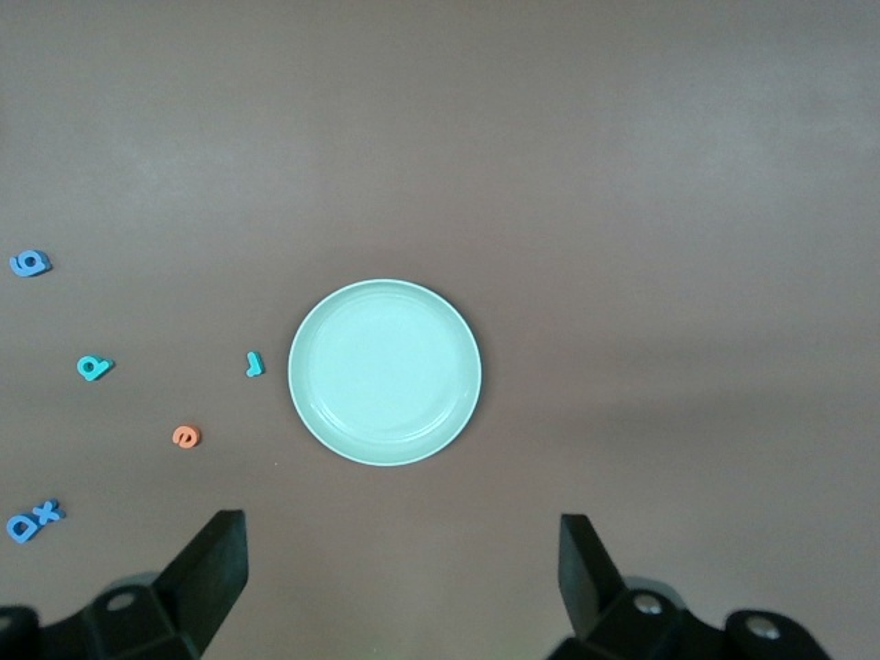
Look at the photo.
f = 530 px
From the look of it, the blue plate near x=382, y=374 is 57 cm from the camera.
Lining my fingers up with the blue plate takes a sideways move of 5 cm left.
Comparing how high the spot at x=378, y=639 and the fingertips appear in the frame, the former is lower.
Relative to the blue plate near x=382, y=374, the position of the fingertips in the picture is lower.
